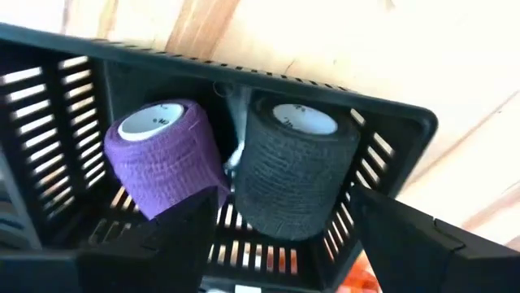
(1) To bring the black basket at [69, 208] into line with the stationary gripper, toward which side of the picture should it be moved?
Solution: Right.
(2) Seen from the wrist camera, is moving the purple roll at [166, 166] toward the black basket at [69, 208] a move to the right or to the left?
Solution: Left.
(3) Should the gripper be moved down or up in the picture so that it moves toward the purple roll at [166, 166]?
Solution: Up.
